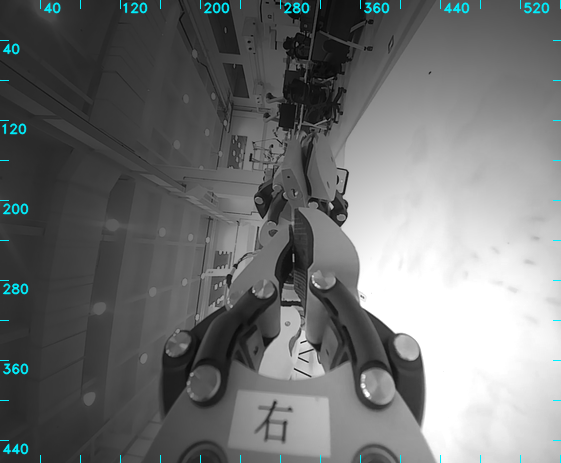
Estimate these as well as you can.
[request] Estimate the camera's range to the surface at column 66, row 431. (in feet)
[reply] about 9.3 ft
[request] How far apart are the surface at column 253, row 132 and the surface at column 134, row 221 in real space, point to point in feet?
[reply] about 12.7 ft
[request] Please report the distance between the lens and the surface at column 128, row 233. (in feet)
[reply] about 12.7 ft
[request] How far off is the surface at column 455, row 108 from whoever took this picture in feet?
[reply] about 0.8 ft
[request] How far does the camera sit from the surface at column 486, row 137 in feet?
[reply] about 0.7 ft
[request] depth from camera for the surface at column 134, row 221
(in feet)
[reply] about 13.0 ft
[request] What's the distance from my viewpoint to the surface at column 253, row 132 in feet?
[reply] about 20.6 ft
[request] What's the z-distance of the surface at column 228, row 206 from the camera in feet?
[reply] about 21.4 ft
